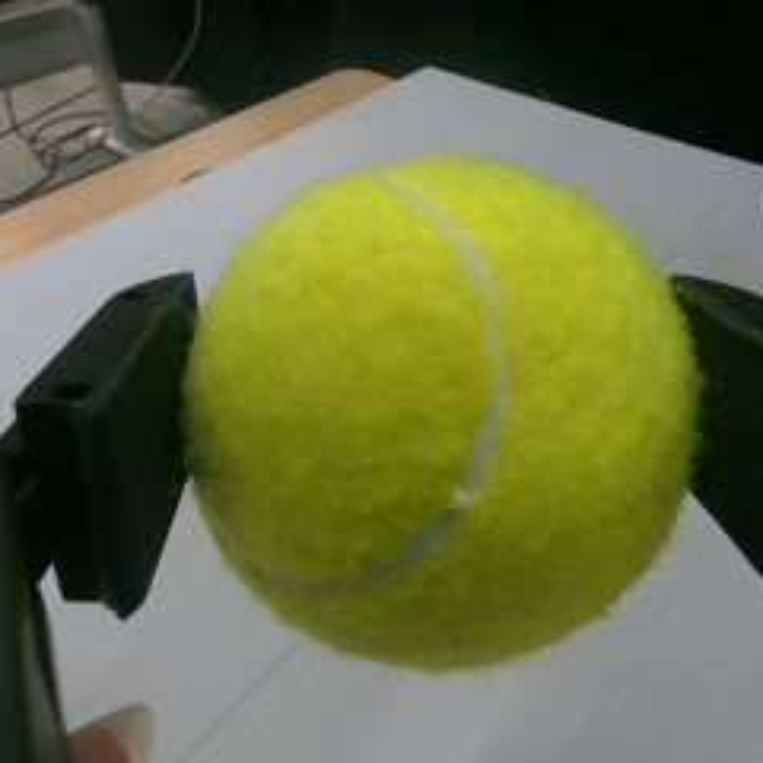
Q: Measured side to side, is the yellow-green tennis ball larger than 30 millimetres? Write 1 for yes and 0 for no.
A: 1
